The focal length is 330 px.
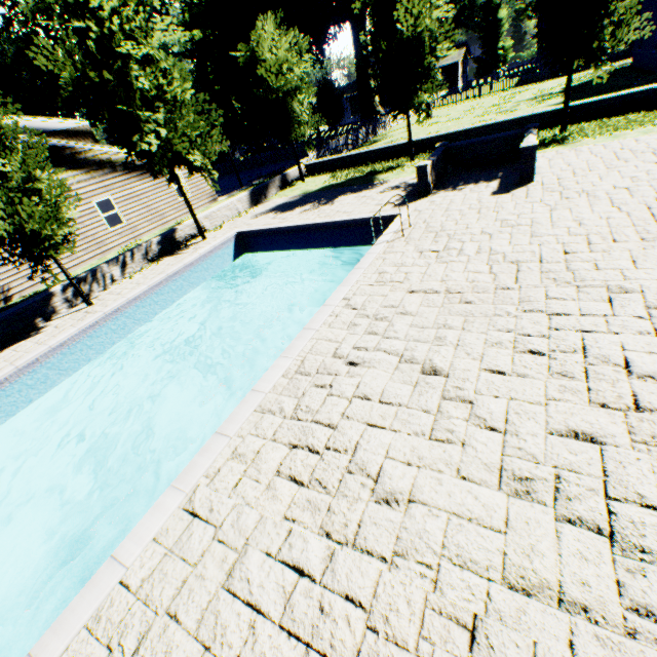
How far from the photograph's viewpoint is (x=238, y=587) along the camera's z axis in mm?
3029

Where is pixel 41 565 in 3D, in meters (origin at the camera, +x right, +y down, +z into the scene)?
(-4.84, 3.99, 5.54)

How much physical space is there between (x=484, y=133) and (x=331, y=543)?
783 inches

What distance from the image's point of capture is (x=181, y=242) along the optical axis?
14.8 metres

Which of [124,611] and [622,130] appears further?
[622,130]

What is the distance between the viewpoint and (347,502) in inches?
134

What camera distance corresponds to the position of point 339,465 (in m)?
3.79

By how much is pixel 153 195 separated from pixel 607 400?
22762 millimetres

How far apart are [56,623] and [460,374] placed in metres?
5.06

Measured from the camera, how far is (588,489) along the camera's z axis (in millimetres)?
2961

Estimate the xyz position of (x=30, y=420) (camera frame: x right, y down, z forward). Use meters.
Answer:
(-7.99, 2.46, 8.80)

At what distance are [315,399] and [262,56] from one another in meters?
20.1

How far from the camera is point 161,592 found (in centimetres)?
316

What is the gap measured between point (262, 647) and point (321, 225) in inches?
459

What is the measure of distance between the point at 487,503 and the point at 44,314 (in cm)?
1339

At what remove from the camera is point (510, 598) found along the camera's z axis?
250cm

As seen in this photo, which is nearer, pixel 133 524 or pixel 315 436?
pixel 315 436

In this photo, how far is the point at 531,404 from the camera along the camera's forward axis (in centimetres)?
380

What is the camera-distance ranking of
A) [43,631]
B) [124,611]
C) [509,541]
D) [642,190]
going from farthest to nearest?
1. [642,190]
2. [43,631]
3. [124,611]
4. [509,541]

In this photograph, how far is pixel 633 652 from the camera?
2.14m

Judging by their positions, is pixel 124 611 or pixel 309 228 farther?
pixel 309 228

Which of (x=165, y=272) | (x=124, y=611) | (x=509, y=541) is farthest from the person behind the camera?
(x=165, y=272)

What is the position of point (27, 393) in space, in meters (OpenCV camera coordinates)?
(-7.99, 1.73, 8.71)
